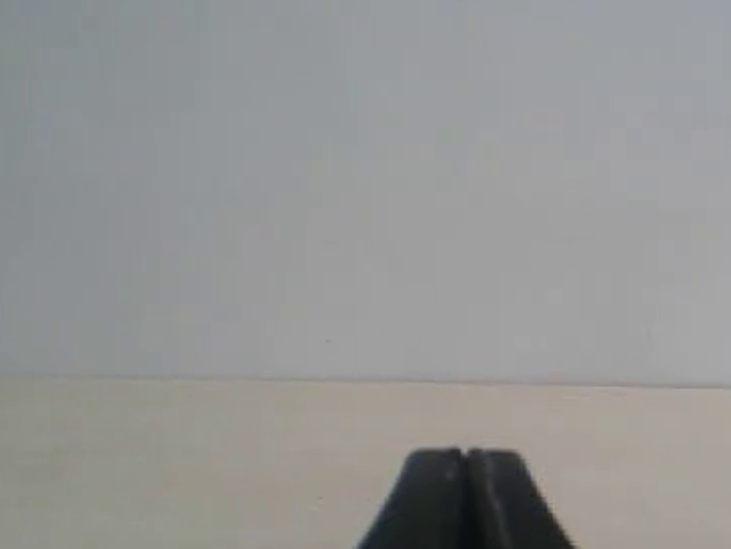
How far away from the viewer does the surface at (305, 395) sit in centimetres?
75.5
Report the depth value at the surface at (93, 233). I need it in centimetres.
73.3
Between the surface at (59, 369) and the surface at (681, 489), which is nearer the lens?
surface at (681, 489)
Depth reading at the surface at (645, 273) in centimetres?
73.3
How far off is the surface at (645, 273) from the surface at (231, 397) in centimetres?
32.6
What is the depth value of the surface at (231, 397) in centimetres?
75.1
